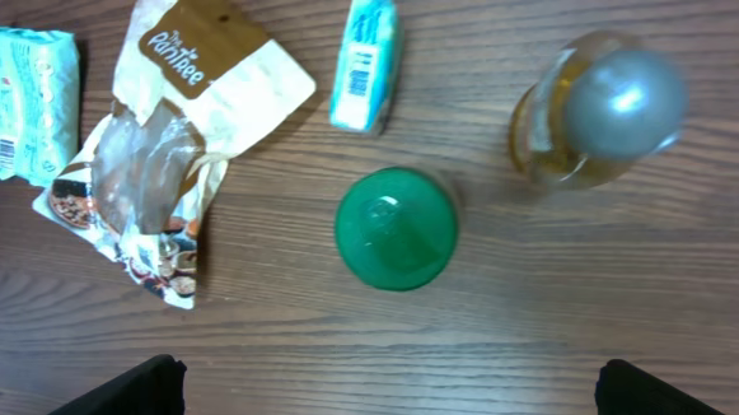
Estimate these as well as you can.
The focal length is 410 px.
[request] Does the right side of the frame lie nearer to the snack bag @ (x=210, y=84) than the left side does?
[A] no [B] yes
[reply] A
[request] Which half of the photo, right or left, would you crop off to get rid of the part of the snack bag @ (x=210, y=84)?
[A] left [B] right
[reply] A
